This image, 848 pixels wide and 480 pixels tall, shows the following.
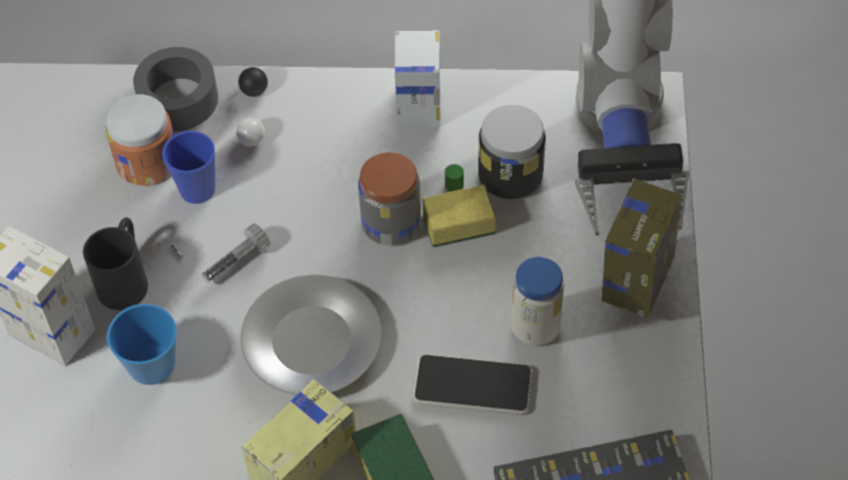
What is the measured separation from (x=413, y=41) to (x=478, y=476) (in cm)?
60.7

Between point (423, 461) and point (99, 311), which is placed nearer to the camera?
point (423, 461)

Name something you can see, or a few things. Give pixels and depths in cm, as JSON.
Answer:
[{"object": "box", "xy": [640, 247], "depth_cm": 195.0}]

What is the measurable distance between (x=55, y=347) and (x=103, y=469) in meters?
0.168

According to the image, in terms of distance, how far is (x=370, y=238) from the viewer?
2.165 metres

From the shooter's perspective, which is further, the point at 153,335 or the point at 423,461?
the point at 153,335

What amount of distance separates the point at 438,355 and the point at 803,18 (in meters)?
1.470

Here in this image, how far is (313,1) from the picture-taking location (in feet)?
10.663

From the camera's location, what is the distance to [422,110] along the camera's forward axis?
2245 millimetres

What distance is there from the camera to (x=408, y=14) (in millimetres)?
3226

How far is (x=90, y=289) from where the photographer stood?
7.011ft

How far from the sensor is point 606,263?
200.4cm

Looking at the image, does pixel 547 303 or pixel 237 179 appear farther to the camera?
pixel 237 179

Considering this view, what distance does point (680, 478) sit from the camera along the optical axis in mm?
1950

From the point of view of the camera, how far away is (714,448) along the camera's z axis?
2.684 metres

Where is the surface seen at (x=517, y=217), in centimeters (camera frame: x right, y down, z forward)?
(12.5, -3.0, 218.8)

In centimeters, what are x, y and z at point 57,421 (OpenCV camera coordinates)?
(-45.6, 22.6, 202.9)

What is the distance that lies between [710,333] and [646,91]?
0.787 m
